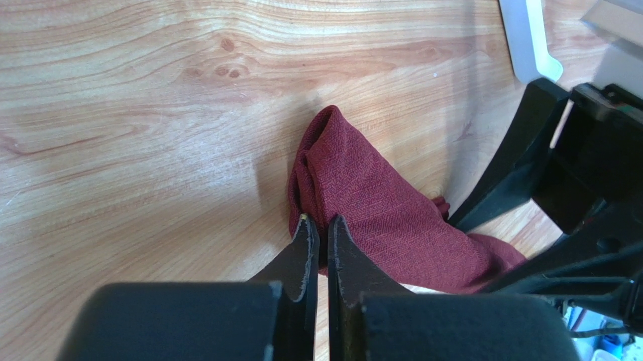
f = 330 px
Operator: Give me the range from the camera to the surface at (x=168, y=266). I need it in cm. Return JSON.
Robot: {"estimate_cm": 12.7}
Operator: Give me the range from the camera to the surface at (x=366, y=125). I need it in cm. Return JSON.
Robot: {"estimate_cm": 18.5}
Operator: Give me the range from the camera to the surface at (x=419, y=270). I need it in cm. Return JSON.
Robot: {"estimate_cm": 20.1}
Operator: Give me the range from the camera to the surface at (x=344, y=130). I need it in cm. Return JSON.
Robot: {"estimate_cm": 16.0}
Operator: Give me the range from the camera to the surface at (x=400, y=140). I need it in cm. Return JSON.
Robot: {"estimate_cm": 20.6}
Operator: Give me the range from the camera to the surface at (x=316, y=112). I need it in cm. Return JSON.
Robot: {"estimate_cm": 16.2}
